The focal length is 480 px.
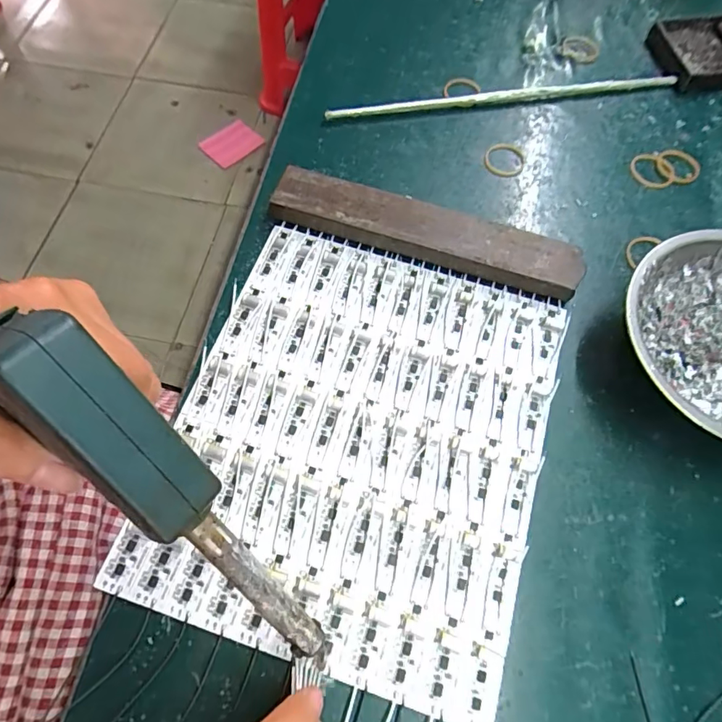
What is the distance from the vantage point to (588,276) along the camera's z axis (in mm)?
308

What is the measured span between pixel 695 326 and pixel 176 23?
1.698 m

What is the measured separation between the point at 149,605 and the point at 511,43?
465 millimetres

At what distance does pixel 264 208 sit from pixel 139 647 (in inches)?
10.22

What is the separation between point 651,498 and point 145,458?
0.252 m

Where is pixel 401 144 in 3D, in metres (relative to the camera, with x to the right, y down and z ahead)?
(0.030, -0.159, 0.352)

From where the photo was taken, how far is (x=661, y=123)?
0.356 m

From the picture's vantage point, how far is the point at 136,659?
0.222 metres

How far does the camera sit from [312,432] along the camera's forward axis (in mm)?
268

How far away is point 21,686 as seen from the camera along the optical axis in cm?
27.0

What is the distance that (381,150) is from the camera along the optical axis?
349 mm

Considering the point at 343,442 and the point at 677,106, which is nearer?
the point at 343,442

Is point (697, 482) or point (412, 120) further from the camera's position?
point (412, 120)

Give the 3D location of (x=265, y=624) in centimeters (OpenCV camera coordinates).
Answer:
(-4.6, 12.6, 23.0)

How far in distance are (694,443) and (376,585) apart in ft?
0.636

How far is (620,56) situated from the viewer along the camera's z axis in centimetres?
38.3

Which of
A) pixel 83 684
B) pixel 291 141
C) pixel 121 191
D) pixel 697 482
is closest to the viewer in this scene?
pixel 83 684

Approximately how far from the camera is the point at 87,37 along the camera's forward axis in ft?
5.103

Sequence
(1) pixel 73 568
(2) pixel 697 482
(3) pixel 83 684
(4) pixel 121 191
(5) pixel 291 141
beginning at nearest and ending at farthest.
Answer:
(3) pixel 83 684, (2) pixel 697 482, (1) pixel 73 568, (5) pixel 291 141, (4) pixel 121 191

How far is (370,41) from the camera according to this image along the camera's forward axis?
386 millimetres

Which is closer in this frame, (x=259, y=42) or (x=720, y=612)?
(x=720, y=612)

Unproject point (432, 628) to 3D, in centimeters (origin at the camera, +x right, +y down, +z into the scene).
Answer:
(3.4, 12.8, 23.1)

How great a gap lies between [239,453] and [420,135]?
0.261 meters
